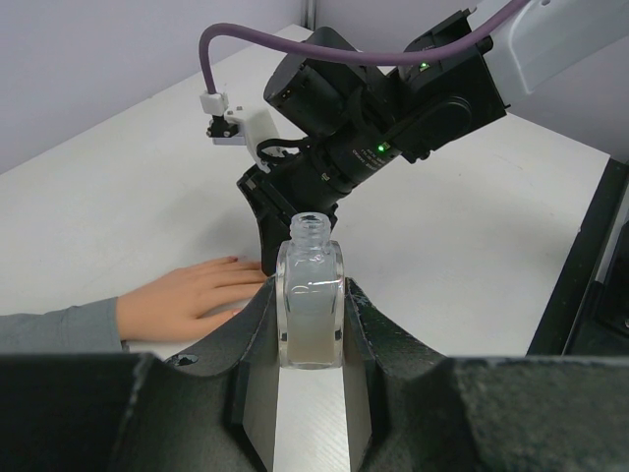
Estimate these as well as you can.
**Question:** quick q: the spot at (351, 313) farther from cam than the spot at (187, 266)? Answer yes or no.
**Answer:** no

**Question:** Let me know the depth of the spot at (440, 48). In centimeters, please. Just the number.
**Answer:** 25.6

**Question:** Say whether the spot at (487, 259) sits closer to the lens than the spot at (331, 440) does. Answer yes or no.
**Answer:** no

